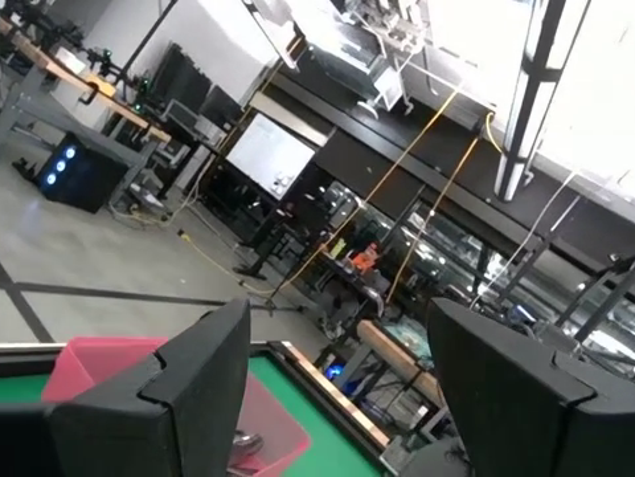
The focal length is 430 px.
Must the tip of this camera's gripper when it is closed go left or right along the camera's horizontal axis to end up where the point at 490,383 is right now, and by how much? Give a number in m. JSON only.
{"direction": "right", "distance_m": 0.026}

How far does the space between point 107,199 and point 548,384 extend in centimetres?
351.7

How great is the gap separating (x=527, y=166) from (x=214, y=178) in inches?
140.68

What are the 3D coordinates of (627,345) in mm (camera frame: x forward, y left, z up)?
(3974, -2817, -970)

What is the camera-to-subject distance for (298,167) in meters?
4.87

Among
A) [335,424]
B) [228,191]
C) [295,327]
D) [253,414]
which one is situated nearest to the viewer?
[253,414]

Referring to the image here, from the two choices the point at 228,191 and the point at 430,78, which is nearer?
the point at 430,78

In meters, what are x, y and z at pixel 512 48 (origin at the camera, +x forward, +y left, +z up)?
(3.372, -1.506, 1.470)

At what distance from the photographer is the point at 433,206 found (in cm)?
470.2

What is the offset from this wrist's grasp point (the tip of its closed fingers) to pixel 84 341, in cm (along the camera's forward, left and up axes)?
(27.0, 21.9, -7.4)

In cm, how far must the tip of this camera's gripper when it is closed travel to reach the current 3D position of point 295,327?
383.2

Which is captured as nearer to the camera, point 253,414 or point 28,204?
point 253,414

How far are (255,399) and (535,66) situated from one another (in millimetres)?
2156

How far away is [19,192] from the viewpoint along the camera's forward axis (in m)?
2.60

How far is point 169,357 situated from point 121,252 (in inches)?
121.17

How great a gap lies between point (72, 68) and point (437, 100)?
358.1cm

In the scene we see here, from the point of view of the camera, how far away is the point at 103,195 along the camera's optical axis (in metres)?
3.12

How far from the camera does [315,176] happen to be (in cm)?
501.0

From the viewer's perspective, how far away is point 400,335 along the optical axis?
223.3cm

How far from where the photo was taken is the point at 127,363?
439mm

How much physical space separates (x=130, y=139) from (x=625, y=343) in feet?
15.46

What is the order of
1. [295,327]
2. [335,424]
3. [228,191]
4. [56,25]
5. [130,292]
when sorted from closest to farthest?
[335,424], [130,292], [56,25], [295,327], [228,191]

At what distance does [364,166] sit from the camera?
497.6 cm

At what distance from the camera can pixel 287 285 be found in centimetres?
485.8

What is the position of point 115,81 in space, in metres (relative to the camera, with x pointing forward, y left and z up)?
(3.373, 1.627, 1.262)

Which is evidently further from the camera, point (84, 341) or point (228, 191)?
point (228, 191)

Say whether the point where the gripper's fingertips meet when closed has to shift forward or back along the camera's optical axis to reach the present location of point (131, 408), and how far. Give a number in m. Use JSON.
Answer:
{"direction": "back", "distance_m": 0.055}
